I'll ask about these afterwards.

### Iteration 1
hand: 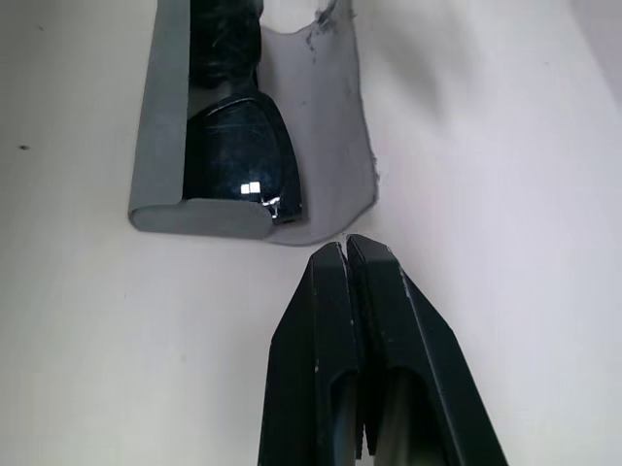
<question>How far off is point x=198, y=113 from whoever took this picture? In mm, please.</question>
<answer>180 millimeters</answer>

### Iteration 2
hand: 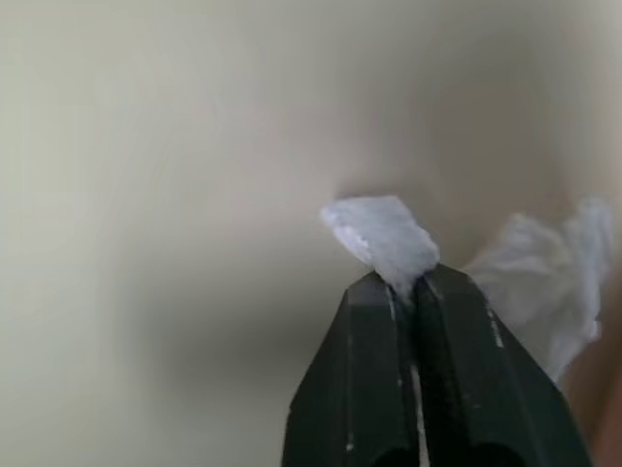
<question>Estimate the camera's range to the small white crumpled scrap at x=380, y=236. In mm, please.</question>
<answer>92 millimeters</answer>
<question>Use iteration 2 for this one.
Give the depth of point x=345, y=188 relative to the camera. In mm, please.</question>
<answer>102 millimeters</answer>
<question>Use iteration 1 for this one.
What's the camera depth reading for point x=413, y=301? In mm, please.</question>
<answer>68 millimeters</answer>
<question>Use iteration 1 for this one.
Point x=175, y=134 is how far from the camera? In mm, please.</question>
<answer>160 millimeters</answer>
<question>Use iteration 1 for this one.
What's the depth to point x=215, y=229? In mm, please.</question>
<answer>171 millimeters</answer>
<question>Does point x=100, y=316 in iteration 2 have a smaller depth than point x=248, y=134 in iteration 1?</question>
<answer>yes</answer>
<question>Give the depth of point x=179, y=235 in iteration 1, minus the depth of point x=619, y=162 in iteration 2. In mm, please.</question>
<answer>55 millimeters</answer>
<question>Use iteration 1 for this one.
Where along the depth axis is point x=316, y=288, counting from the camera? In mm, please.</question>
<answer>71 millimeters</answer>
